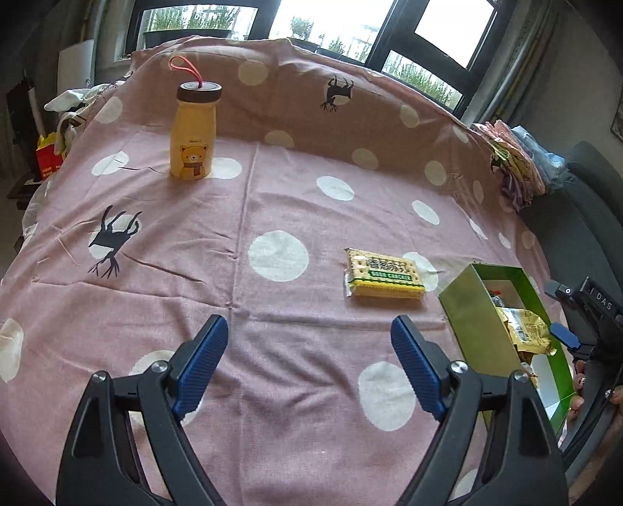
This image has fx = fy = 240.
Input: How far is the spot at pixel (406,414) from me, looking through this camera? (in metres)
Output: I'd estimate 0.175 metres.
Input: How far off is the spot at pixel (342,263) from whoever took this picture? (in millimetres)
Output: The spot at pixel (342,263) sits about 284 millimetres away.
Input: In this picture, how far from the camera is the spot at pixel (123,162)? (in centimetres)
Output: 26.9 centimetres, roughly.
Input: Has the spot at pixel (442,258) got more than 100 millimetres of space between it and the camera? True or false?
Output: True.
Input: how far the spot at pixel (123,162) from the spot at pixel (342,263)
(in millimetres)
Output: approx 370 millimetres
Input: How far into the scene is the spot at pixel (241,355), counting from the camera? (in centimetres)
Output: Maybe 17.9 centimetres.
